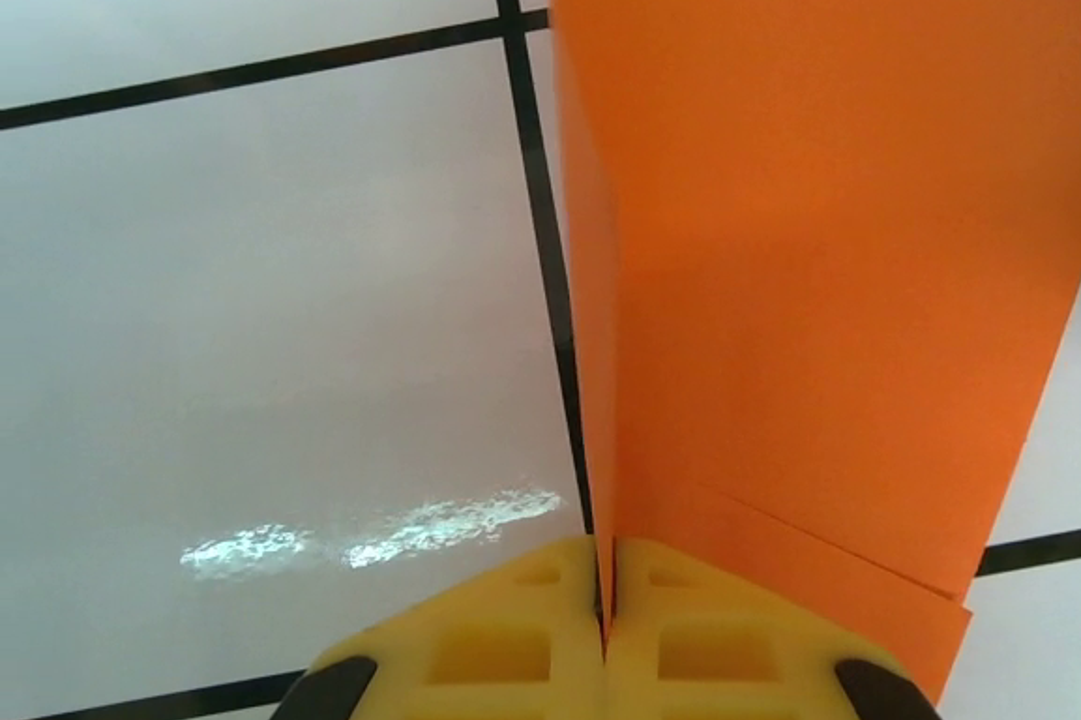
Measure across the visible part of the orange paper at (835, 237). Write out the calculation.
Actual size ≈ 8.4 cm
Endpoints: (564, 145), (1066, 316)
Size in pixels = √((1066 − 564)² + (316 − 145)²) = 530 px
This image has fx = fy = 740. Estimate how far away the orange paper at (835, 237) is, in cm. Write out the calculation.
Distance = focal length × actual size / size in pixels = 740 × 8.4 / 530 = 11.7 cm
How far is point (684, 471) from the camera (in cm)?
11.0
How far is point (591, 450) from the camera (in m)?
0.112
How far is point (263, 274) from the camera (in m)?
0.122
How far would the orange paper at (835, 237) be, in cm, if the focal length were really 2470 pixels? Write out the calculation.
Distance = focal length × actual size / size in pixels = 2470 × 8.4 / 530 = 39.1 cm
